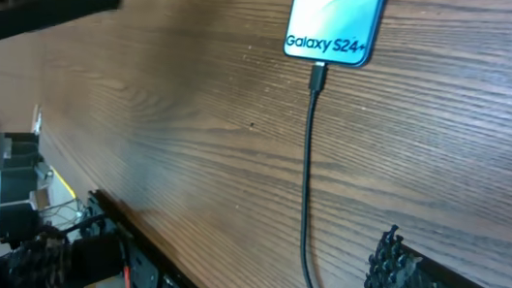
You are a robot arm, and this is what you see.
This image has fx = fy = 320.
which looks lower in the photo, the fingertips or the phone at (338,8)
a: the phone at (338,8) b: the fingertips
b
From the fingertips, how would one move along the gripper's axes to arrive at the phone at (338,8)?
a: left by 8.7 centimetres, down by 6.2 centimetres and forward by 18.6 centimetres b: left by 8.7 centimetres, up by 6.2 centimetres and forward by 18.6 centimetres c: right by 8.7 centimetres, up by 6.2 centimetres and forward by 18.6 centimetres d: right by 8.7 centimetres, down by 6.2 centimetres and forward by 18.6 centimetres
c
